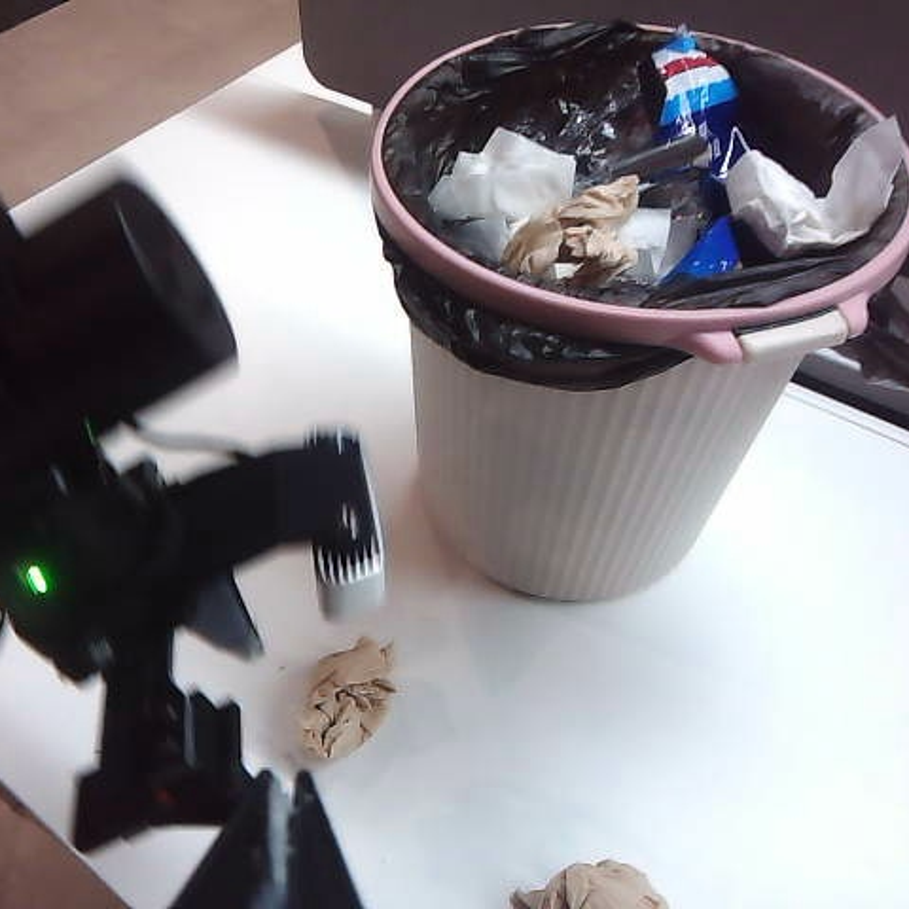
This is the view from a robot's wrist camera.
### Going 48 centimetres along the direction the fingers point: short of the trash can at (x=586, y=427) still?
1) No 2) Yes
1

### Do I correct left or right to get aligned with the trash can at (x=586, y=427)?
1) right 2) left
1

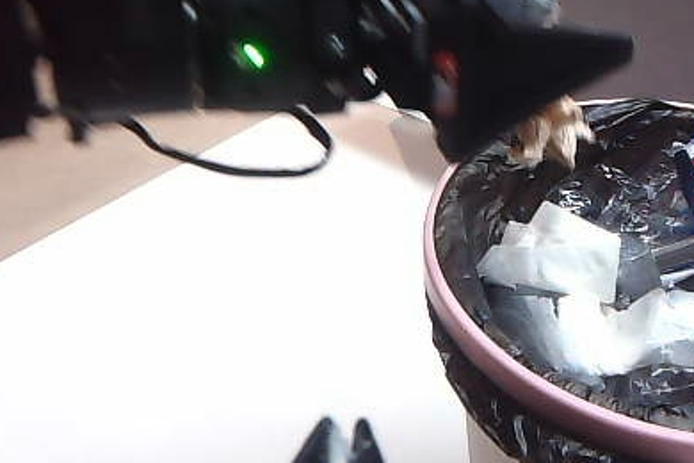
### Going 10 centimetres along the direction the fingers point: short of the trash can at (x=529, y=424) still?
1) No 2) Yes
2

### Do I correct left or right to get aligned with the trash can at (x=529, y=424)?
1) left 2) right
2

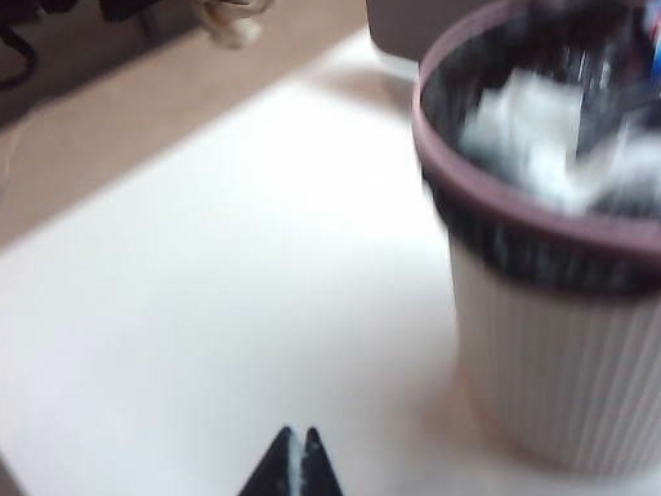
### Going 8 centimetres along the direction the fingers point: short of the trash can at (x=607, y=327) still?
1) No 2) Yes
2

### Do I correct left or right to get aligned with the trash can at (x=607, y=327)?
1) right 2) left
1

